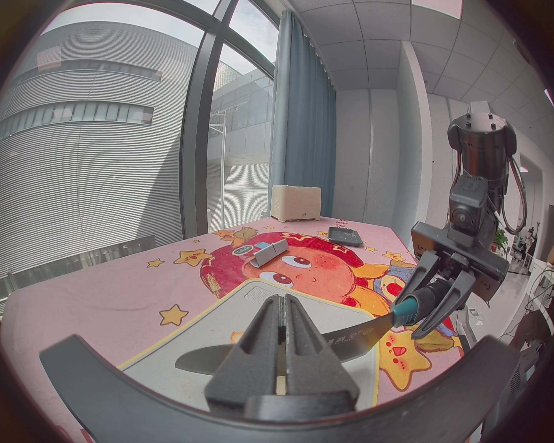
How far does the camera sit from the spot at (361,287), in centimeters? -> 22.7
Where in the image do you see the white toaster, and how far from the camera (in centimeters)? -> (295,201), 64.5 centimeters
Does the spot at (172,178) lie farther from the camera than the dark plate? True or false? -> True
